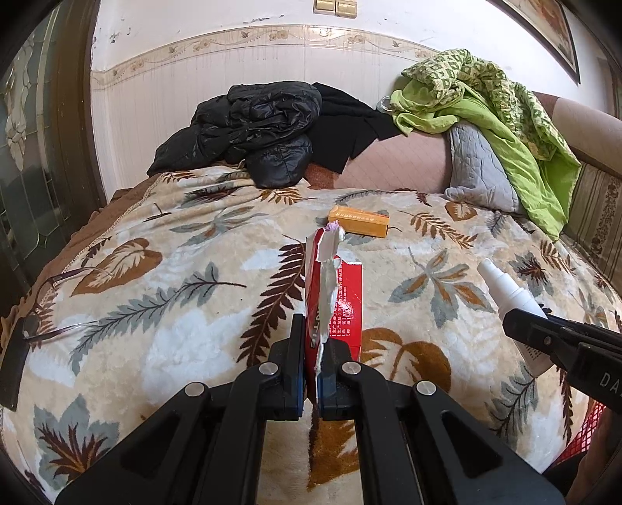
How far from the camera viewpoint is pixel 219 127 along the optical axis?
0.55 meters

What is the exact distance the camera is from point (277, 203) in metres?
0.48

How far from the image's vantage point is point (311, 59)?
660 millimetres

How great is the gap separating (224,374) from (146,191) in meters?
0.56

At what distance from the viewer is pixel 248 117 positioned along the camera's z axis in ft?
1.79

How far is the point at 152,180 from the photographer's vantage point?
1.760 feet

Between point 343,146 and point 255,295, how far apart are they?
518 mm

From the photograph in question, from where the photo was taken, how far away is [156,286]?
0.26 meters

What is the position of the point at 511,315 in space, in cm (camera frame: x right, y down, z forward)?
(12.5, 3.5, 10.7)

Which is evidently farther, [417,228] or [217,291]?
[417,228]

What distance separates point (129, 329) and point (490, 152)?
36.62 inches

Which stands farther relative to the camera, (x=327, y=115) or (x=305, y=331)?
(x=327, y=115)

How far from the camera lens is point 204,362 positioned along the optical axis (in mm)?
180

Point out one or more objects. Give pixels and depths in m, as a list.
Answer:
- torn red box (334, 299): 0.085 m
- leaf-patterned blanket (186, 349): 0.186 m

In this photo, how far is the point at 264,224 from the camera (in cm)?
36.3

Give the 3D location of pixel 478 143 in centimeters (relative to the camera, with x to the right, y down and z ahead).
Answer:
(52.8, -36.3, 54.7)

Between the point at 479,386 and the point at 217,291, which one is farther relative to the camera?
the point at 217,291

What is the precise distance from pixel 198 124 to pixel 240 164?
0.22 m
